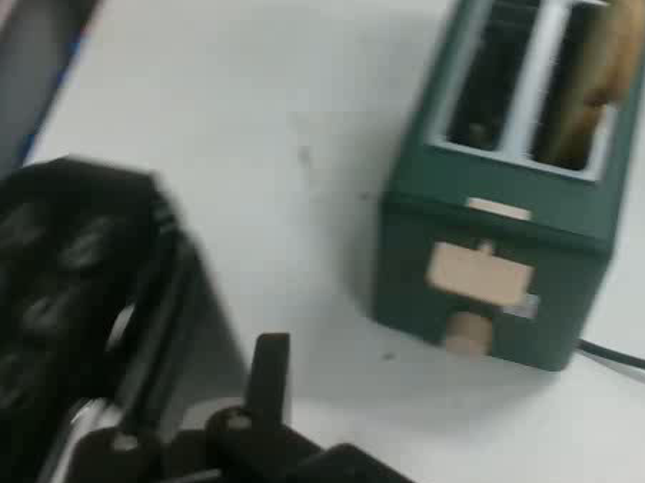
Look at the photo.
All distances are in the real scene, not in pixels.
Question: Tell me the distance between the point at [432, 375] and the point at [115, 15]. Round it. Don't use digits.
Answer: forty-five centimetres

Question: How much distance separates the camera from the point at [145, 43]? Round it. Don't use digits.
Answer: seventy-seven centimetres

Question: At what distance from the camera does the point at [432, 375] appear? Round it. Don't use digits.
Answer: fifty-eight centimetres

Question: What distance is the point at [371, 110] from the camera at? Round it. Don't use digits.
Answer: seventy-two centimetres

